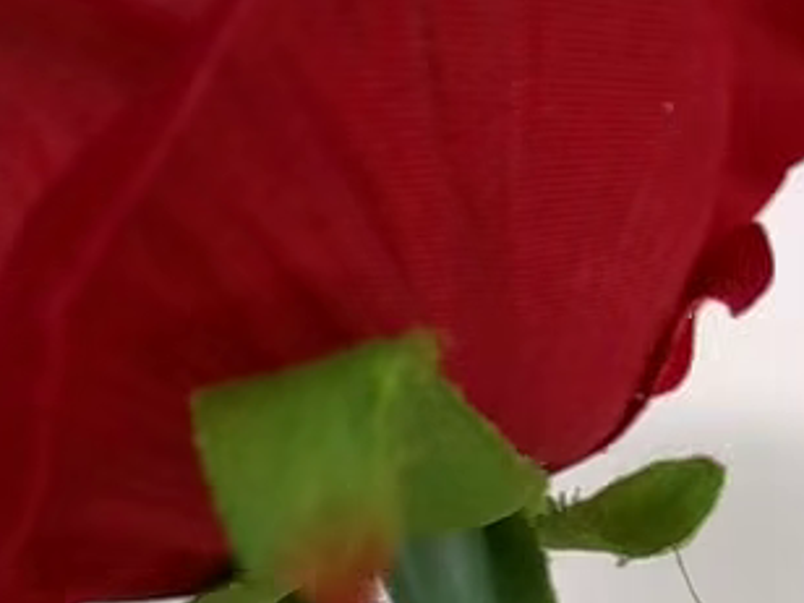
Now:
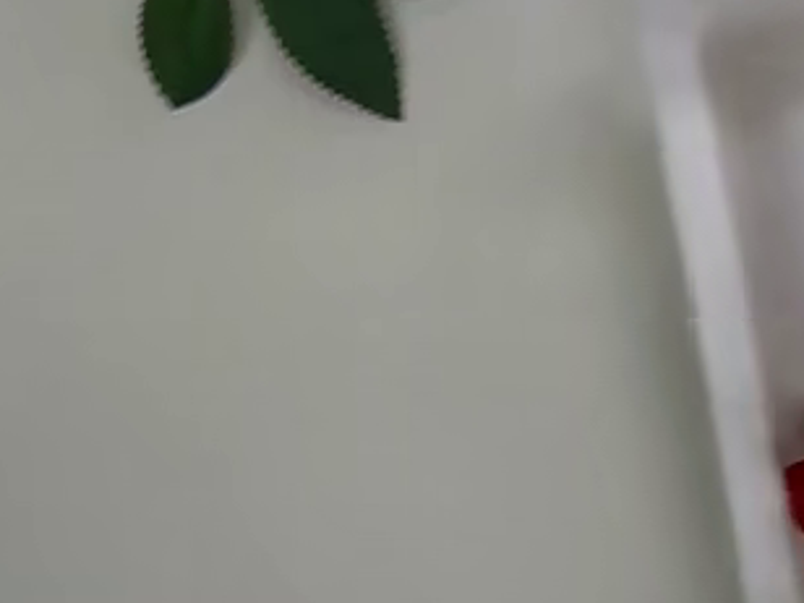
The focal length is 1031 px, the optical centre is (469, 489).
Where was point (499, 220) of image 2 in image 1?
out of view
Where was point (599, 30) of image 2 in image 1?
out of view
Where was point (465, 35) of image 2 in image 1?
out of view
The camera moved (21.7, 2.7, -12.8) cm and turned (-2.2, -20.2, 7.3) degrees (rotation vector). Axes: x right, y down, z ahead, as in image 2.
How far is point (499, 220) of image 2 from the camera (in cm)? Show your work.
Same point in image 1: out of view, so can't triangulate
Depth by eye ≈ 29.3 cm
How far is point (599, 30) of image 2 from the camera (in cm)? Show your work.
Same point in image 1: out of view, so can't triangulate
Depth by eye ≈ 27.2 cm
